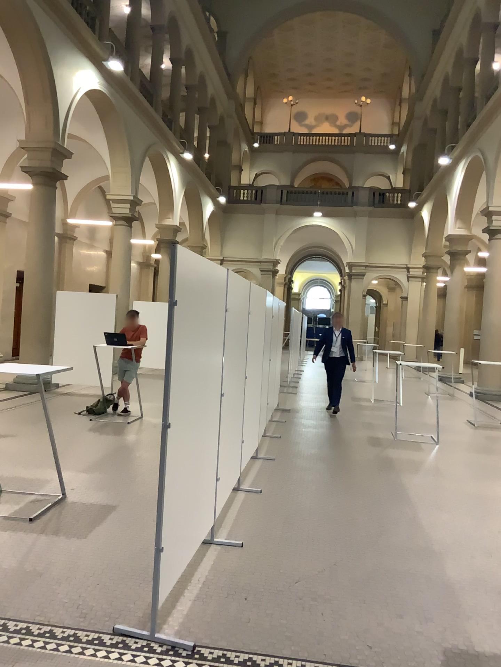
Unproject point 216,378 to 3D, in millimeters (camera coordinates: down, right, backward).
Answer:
(355, -226, -3807)

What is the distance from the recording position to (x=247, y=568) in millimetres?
3484

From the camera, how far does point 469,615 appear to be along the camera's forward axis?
121 inches

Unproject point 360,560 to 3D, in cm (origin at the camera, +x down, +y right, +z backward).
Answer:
(156, 74, -369)

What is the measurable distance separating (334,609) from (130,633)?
1.11 meters

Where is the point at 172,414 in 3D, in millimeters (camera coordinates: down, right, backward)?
(470, -412, -2949)

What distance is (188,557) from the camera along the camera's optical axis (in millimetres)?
3166

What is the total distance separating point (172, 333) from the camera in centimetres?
286

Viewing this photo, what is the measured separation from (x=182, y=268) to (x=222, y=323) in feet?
3.50

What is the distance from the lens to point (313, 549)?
3.81 metres

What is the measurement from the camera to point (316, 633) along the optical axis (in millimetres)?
2822

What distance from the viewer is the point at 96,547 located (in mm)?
3680

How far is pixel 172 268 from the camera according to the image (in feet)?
9.21

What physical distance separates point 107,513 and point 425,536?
2431mm

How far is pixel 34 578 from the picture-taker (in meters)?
3.20
